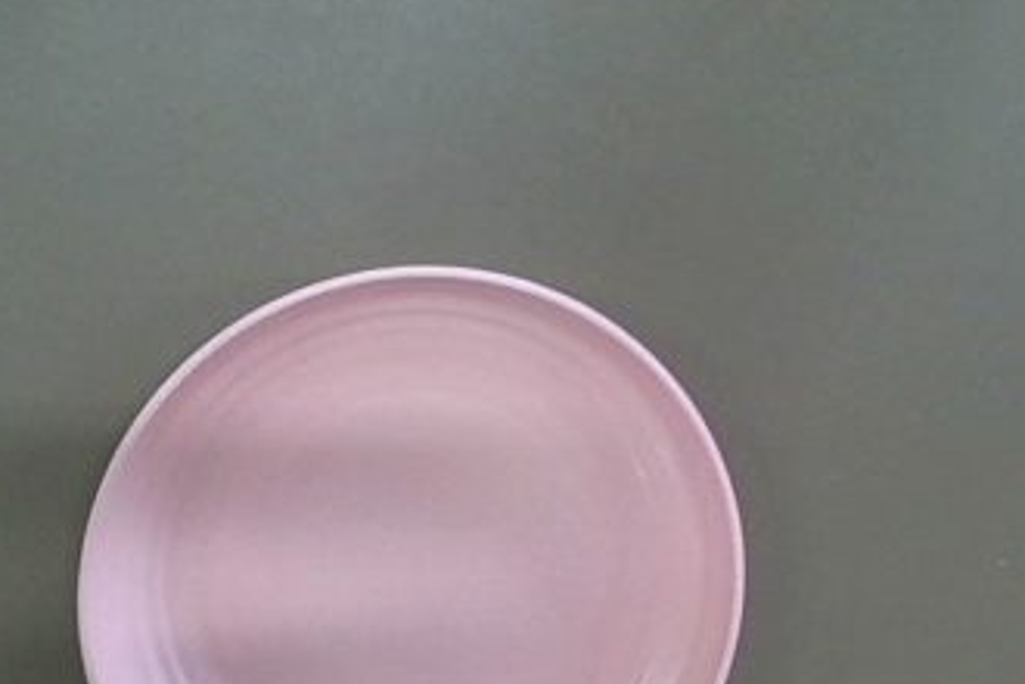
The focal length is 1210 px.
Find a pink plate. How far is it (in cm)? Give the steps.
Pixel: (411, 576)
Opposite edges: (82, 589), (740, 589)
Size in pixels = 740 - 82 = 658 px
Physical size ~ 19.7 cm
Distance from the camera = focal length * physical size / size in pixels = 1210 * 19.7 / 658 = 36.2 cm
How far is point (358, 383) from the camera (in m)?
0.37
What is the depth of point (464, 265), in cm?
37.2
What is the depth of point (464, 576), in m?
0.38
